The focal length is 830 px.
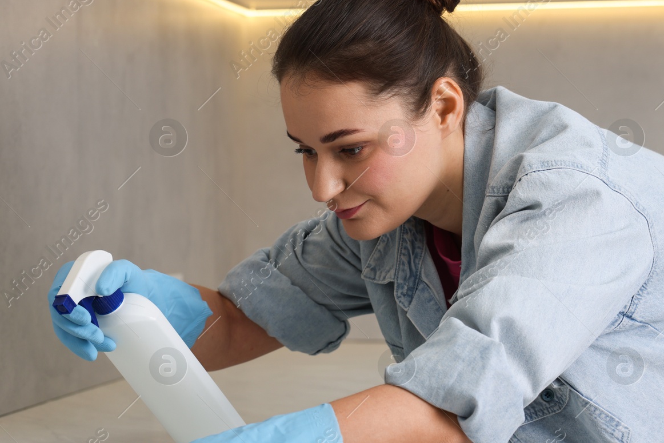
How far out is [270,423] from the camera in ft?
2.44

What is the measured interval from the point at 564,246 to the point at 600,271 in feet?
0.15

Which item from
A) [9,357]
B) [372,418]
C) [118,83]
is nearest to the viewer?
[372,418]

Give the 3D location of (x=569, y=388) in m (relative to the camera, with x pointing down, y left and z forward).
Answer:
(0.16, -0.23, 0.82)

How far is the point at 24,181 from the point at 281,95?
47 cm

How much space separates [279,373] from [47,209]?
0.50 meters

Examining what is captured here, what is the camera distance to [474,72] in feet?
3.37

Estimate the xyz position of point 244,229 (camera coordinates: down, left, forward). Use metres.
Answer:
(0.02, 0.20, 1.90)

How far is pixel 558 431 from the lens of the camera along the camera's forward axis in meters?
0.84

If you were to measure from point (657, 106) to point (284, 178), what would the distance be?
0.79 metres

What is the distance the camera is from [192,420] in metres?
0.87

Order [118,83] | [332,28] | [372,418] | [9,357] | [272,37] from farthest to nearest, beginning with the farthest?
1. [272,37]
2. [118,83]
3. [9,357]
4. [332,28]
5. [372,418]

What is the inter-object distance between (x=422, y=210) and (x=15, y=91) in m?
0.60

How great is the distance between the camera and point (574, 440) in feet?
2.74

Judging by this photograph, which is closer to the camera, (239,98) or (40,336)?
(40,336)

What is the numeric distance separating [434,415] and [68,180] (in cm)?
77

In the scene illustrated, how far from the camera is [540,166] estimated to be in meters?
0.80

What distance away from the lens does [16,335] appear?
1162 mm

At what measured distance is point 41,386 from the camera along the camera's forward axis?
1.22m

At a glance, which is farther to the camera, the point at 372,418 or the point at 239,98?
the point at 239,98

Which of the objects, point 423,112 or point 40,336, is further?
point 40,336

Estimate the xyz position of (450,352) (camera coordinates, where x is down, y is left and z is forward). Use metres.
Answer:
(0.11, -0.10, 0.71)

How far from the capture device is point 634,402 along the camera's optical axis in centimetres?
83
